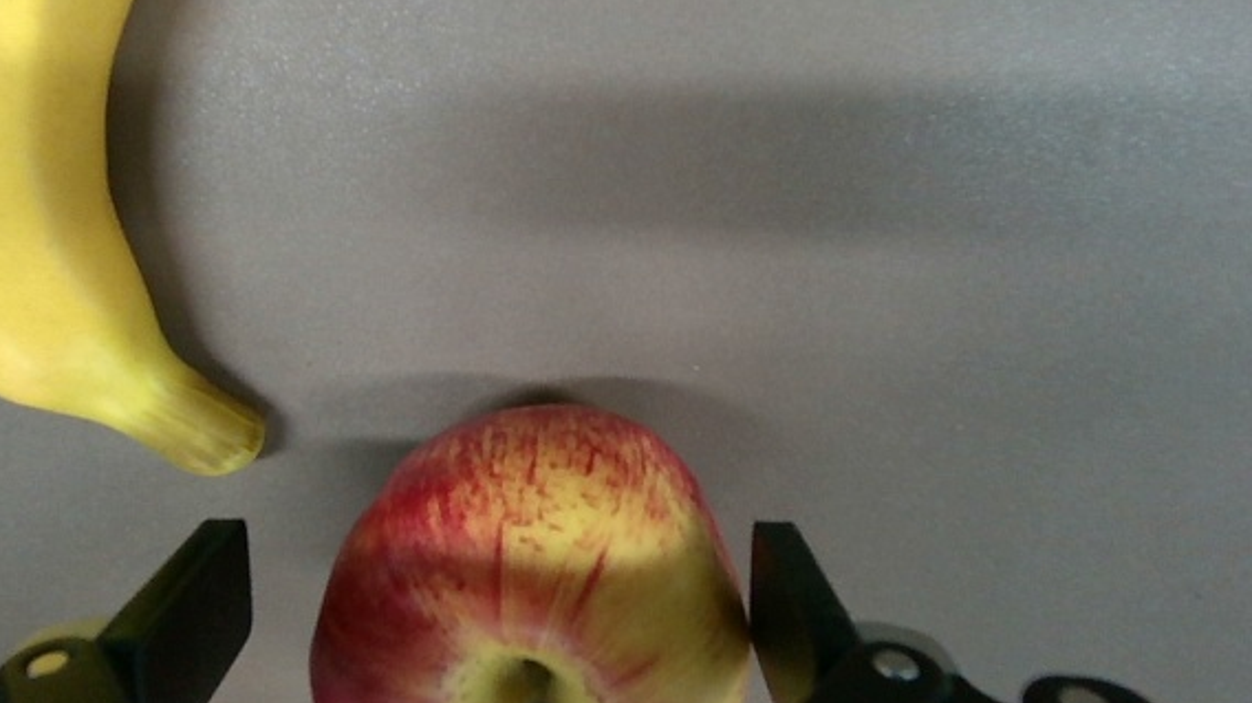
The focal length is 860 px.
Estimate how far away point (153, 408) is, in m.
0.17
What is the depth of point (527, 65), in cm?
17.5
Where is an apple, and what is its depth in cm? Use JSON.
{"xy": [534, 602], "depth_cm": 12.3}
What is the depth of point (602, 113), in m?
0.18
